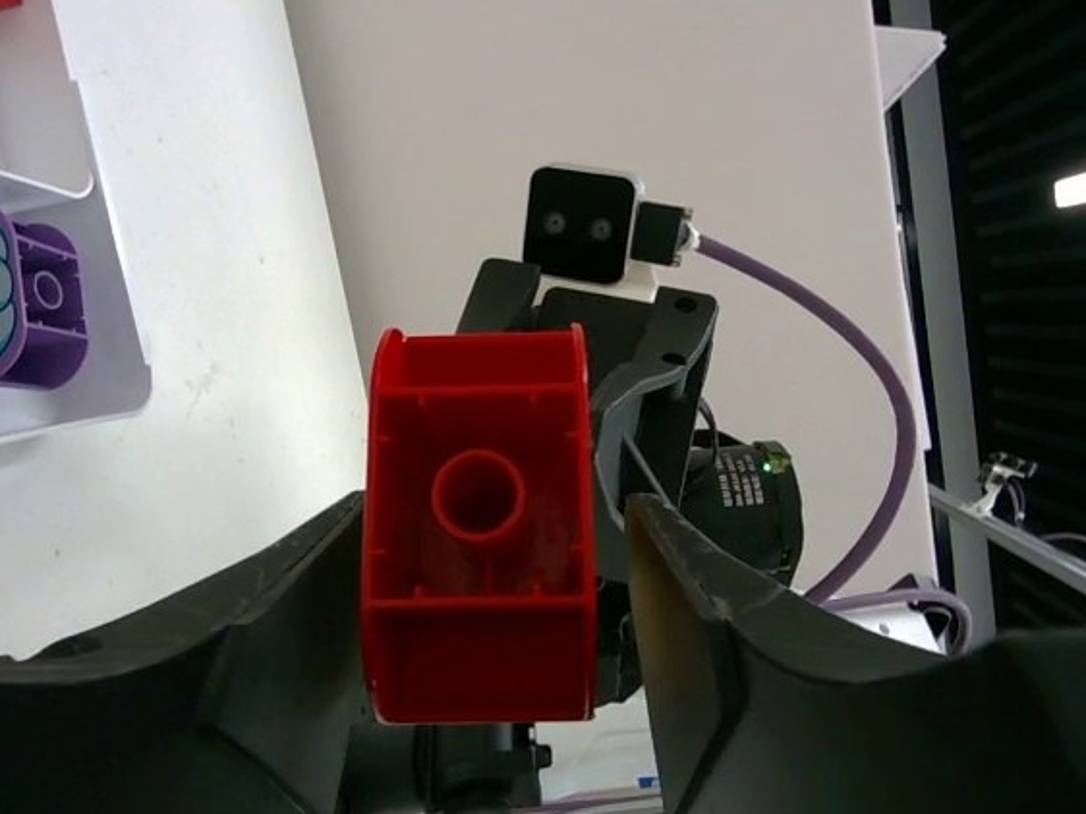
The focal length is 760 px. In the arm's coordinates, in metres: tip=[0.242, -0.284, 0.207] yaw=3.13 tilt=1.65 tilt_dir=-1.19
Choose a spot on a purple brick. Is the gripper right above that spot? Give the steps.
Purple brick: pixel (8, 298)
Spot straight below the gripper: left of the image
Gap right in the image: about -0.042 m (measured parallel to the ground, though from here the point appears right of the landing spot)
Gap up in the image: about 0.112 m
Image right, in the arm's axes = (cos(yaw), sin(yaw)) = (cos(3.13), sin(3.13)) = (-1.000, 0.012)
Image up, in the arm's axes = (-sin(yaw), cos(yaw)) = (-0.012, -1.000)
Move = gap right * image right + gap up * image up = -0.042 * (-1.000, 0.012) + 0.112 * (-0.012, -1.000) = (0.041, -0.113) m
Target = tip + move = (0.242, -0.284) + (0.041, -0.113) = (0.283, -0.397) m
Length of the move = sqrt(0.041^2 + (-0.113)^2) = 0.120 m
Lined up (within 0.02 m)? 0.120 >= 0.02, so no
